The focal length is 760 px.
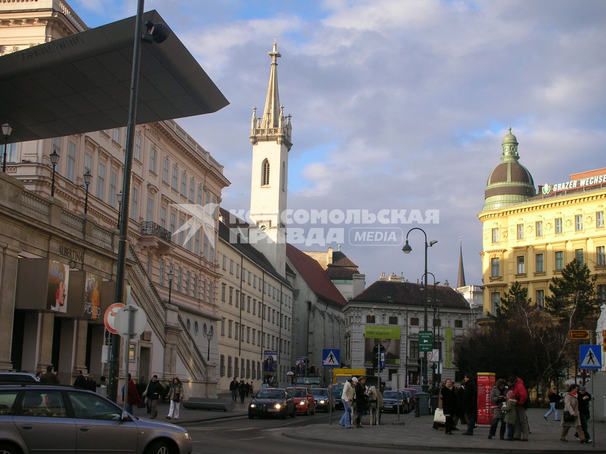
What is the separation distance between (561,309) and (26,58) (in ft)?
161

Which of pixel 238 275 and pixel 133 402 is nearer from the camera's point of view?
pixel 133 402

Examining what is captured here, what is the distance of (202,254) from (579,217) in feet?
131

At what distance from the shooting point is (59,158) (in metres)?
40.3

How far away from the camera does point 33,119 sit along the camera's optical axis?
30172 mm

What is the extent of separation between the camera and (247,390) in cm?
5619

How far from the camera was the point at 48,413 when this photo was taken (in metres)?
11.1

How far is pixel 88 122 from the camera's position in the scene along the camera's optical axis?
30.2 m

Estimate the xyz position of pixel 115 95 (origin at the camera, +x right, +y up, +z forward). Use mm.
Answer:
(-6900, 4855, 27859)

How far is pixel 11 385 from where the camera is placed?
1098cm

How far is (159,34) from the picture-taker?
17.1 metres

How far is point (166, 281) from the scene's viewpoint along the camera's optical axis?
56.4 m

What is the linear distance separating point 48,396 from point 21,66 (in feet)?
58.1

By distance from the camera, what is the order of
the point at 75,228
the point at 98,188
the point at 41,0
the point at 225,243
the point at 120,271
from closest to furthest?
the point at 120,271 < the point at 75,228 < the point at 41,0 < the point at 98,188 < the point at 225,243

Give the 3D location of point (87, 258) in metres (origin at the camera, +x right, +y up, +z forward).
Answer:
(-8.51, -1.26, 29.92)

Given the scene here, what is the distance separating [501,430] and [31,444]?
1557 cm

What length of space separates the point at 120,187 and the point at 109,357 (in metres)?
33.9

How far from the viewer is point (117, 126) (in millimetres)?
30797

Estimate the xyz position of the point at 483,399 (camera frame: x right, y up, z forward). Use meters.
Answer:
(7.23, -6.90, 30.28)

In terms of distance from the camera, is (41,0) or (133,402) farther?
(41,0)

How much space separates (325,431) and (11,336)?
10.7m

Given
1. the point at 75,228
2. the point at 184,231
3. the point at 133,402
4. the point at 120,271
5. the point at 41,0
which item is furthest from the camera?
the point at 184,231

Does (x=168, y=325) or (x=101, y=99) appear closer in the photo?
(x=101, y=99)
